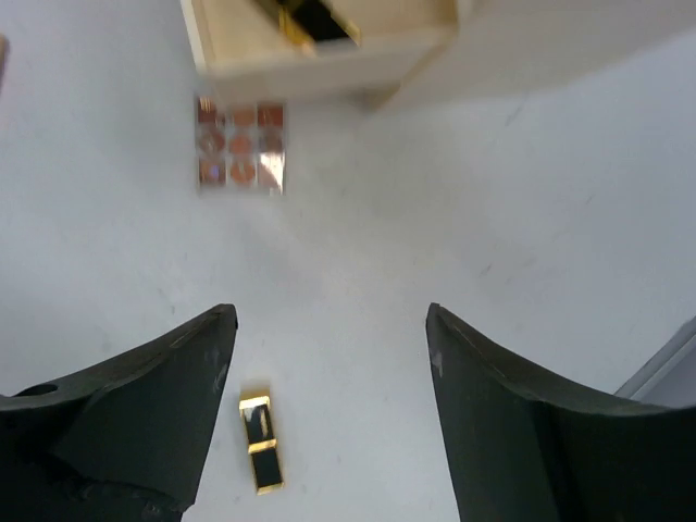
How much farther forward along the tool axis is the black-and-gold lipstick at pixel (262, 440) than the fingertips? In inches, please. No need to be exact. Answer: about 1 in
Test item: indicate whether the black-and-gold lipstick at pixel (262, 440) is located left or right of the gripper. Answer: left
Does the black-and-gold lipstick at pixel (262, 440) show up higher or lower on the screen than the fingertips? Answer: lower
